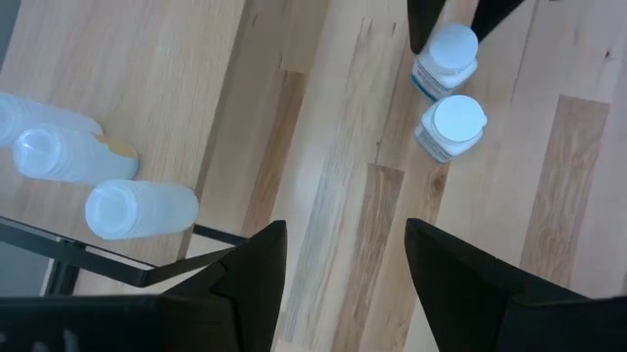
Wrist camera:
The white cap at (460,118) has a width of 41 mm.
The range from the camera to the white cap at (460,118) is 261 mm.
